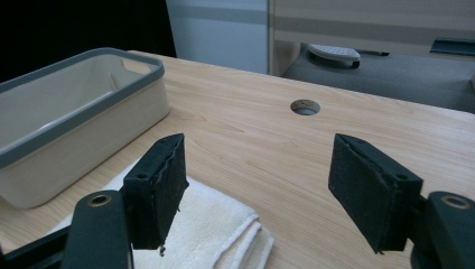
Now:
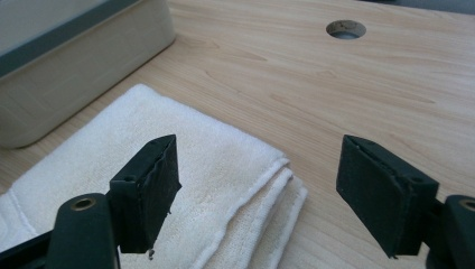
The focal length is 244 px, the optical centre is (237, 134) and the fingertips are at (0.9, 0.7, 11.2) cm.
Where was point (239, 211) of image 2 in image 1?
[222, 255]
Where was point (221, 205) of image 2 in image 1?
[209, 251]
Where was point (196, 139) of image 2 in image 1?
[190, 200]
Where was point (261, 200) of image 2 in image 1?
[238, 246]
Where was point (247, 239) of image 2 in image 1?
out of view
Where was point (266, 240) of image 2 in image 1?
out of view
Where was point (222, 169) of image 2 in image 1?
[209, 224]
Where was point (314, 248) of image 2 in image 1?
out of view
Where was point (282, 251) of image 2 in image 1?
out of view
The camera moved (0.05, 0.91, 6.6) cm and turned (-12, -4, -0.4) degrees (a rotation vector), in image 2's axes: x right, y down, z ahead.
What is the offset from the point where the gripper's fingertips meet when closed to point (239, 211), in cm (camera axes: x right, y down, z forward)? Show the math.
Match in image 1: (222, 255)
Lens distortion: small, but the shift is too small to rely on once the turn is undone
Estimated depth ≈ 13.8 cm
Right of the camera = (x - centre x) × depth / focal length = (239 - 237) × 13.8 / 244 = 0.1 cm
Down from the camera = (y - centre y) × depth / focal length = (211 - 134) × 13.8 / 244 = 4.4 cm
Offset = (right, down, depth) - fingertips = (0.1, 4.4, 13.8) - (0.9, 0.7, 11.2) = (-0.8, 3.7, 2.6) cm
Between the fingers? no
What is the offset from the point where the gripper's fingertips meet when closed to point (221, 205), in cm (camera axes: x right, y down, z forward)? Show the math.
Match in image 1: (209, 251)
Lens distortion: small
Corrected for the turn = (209, 251) rotated by (12, 4, 0.4) degrees = (227, 193)
Parallax in y = 193 - 205 = -12 px
Pixels from centre = 193 - 134 = 59 px
Depth = (focal length × move down - pixels from centre × move ahead) / parallax = (244 × 0.91 - 59 × 6.6) / (-12) = (222.04 - 389.4) / (-12) = -167.36 / (-12) = 13.9 cm
Right of the camera = (x - centre x) × depth / focal length = (221 - 237) × 13.9 / 244 = -0.9 cm
Down from the camera = (y - centre y) × depth / focal length = (205 - 134) × 13.9 / 244 = 4.0 cm
Offset = (right, down, depth) - fingertips = (-0.9, 4.0, 13.9) - (0.9, 0.7, 11.2) = (-1.8, 3.3, 2.7) cm
Between the fingers? no
